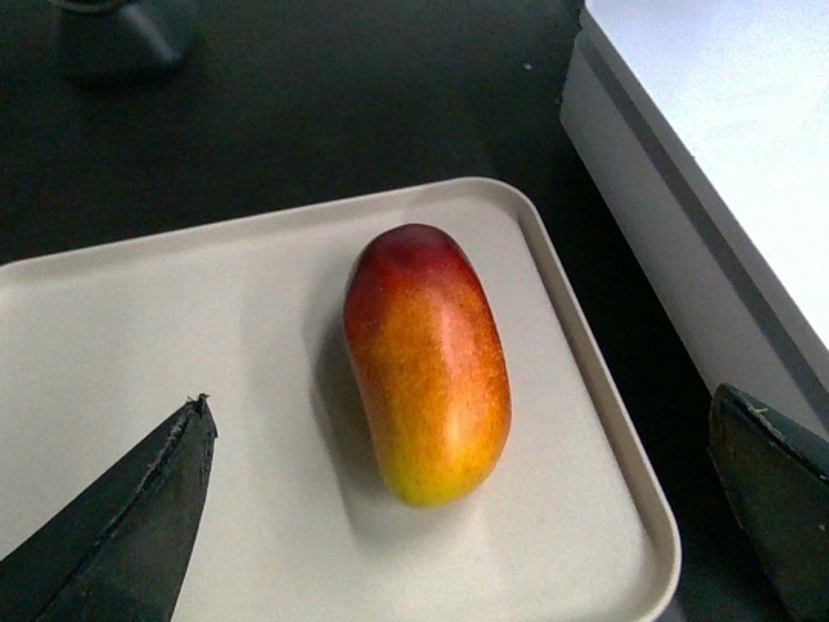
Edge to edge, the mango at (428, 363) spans 2.2 inches.
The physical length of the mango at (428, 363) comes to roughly 4.3 inches.
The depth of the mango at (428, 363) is 8.6 inches.
